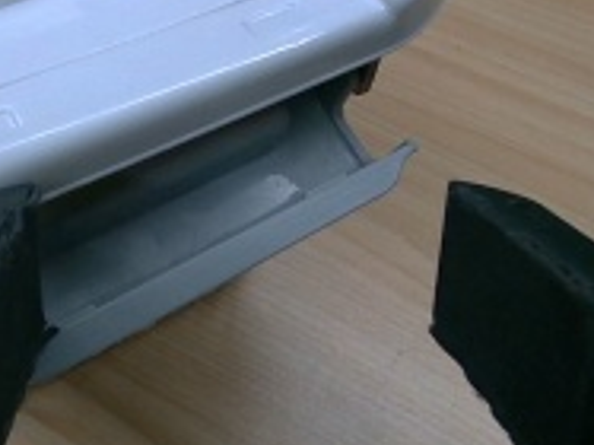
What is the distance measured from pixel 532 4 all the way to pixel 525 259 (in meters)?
0.31

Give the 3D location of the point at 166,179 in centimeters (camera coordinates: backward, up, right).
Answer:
(-12.9, 0.8, -2.5)

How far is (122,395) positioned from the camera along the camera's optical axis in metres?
0.21

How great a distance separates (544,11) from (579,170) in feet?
0.33

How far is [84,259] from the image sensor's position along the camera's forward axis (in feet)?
0.39

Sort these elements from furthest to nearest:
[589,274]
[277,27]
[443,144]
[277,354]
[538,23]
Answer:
1. [538,23]
2. [443,144]
3. [277,354]
4. [277,27]
5. [589,274]

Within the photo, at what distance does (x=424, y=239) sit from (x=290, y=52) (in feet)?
0.53

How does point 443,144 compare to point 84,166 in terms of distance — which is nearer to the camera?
point 84,166

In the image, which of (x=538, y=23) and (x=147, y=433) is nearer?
(x=147, y=433)

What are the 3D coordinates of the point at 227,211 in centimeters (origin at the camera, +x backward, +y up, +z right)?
(-13.5, 0.2, -1.4)

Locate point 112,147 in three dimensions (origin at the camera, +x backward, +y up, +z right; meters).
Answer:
(-0.094, 0.010, -0.026)

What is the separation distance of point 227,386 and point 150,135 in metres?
0.14

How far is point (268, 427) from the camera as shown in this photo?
0.693 ft

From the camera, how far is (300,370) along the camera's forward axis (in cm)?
22.3

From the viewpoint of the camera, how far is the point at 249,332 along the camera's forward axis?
227 mm

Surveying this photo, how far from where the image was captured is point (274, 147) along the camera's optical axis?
14.8 centimetres

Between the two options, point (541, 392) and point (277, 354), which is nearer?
point (541, 392)

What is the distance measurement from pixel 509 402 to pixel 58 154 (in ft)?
0.21

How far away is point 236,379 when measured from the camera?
0.22 meters

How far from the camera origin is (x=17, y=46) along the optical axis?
0.324 ft

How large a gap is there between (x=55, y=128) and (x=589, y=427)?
0.231ft

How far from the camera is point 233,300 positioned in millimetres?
232

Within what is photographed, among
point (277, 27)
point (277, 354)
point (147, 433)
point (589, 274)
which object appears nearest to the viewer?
point (589, 274)
